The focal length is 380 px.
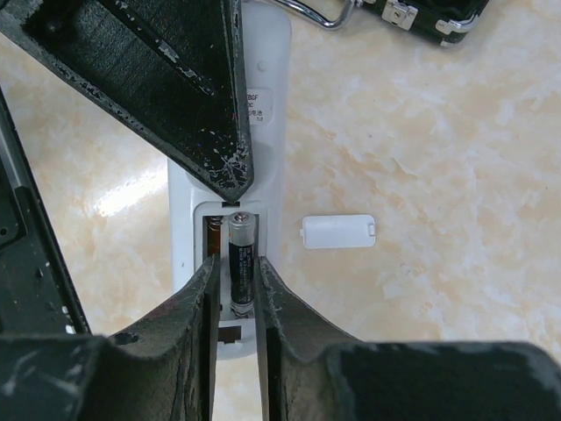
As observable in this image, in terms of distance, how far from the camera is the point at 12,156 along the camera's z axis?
0.35m

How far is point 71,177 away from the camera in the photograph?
13.51 inches

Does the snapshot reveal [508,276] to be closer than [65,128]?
Yes

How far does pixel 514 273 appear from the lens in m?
0.32

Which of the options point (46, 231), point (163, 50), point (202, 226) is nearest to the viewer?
point (163, 50)

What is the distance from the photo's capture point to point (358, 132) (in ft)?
1.15

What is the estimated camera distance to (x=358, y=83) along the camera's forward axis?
36.1 centimetres

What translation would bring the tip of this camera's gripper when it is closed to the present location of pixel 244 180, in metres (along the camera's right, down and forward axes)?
(0.005, -0.032, -0.020)

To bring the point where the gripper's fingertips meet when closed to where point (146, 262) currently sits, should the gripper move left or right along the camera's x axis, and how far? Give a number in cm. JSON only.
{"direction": "left", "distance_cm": 10.1}

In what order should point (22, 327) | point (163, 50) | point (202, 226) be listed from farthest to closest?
point (22, 327), point (202, 226), point (163, 50)

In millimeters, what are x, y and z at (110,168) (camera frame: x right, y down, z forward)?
(-160, -39, 345)

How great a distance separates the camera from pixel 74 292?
32.3 cm

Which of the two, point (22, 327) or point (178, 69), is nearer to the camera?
point (178, 69)

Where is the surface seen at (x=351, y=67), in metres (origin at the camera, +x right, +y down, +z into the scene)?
(0.067, -0.135, 0.365)

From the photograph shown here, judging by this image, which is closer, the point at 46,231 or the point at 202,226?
the point at 202,226

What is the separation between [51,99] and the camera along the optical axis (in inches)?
14.20

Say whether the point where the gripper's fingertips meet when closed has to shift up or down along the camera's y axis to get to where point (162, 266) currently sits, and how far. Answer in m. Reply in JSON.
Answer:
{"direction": "down", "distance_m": 0.027}

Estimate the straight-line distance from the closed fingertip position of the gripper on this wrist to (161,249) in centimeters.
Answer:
20.1

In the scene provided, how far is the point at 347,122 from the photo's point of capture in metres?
0.35

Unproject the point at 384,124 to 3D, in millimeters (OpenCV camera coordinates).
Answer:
(93, -77, 352)

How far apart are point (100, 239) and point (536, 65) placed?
42.7 cm

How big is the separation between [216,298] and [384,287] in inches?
8.74

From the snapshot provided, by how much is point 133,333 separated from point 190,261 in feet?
0.21

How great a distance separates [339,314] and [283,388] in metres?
0.26

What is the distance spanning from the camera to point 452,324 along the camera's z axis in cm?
31.5

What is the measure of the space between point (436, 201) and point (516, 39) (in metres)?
0.18
